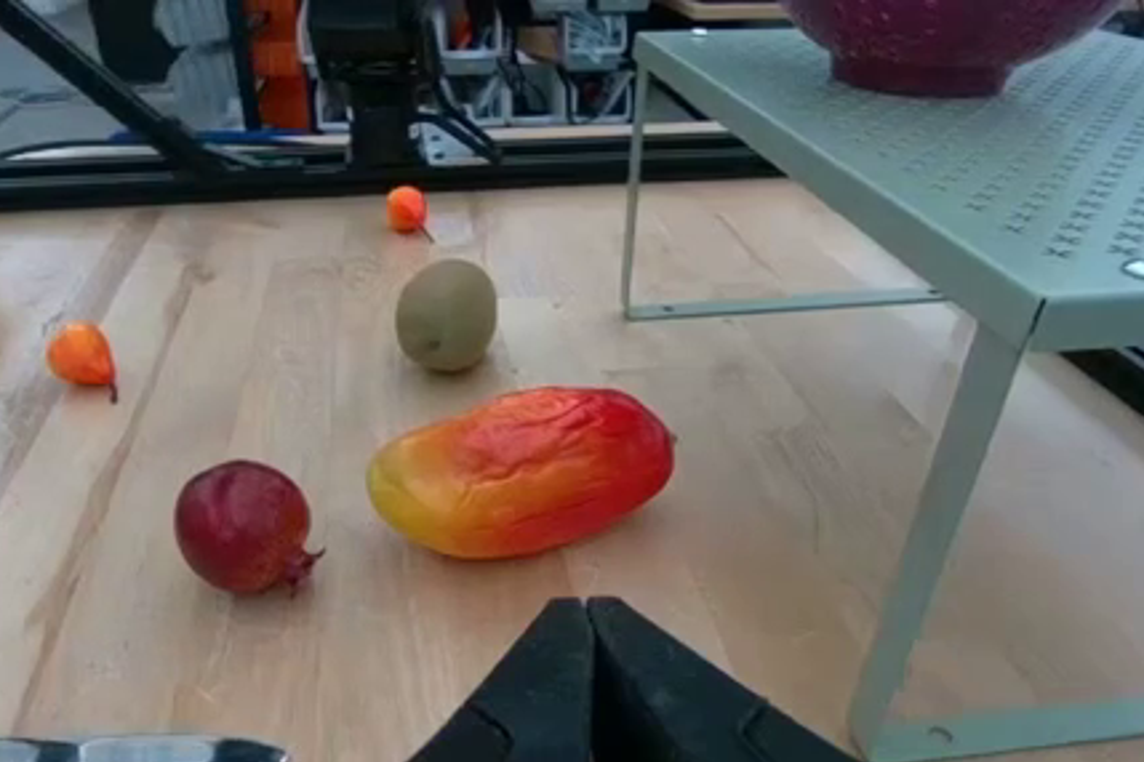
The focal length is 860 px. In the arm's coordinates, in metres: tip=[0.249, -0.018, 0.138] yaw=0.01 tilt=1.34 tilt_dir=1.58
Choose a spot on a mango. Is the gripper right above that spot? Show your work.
Mango: at (521, 472)
Where the gripper would land: below the picture
Error right in the picture ≈ -0.005 m
Error up in the picture ≈ 0.186 m
Picture right, in the arm's axes = (cos(yaw), sin(yaw)) = (cos(0.01), sin(0.01)) = (1.000, 0.010)
Picture up, in the arm's axes = (-sin(yaw), cos(yaw)) = (-0.010, 1.000)
Move = error right * picture right + error up * picture up = -0.005 * (1.000, 0.010) + 0.186 * (-0.010, 1.000) = (-0.007, 0.186) m
Target = tip + move = (0.249, -0.018) + (-0.007, 0.186) = (0.242, 0.168) m
Distance to move = sqrt((-0.007)^2 + 0.186^2) = 0.186 m
Lined up (within 0.02 m)? 0.186 >= 0.02, so no
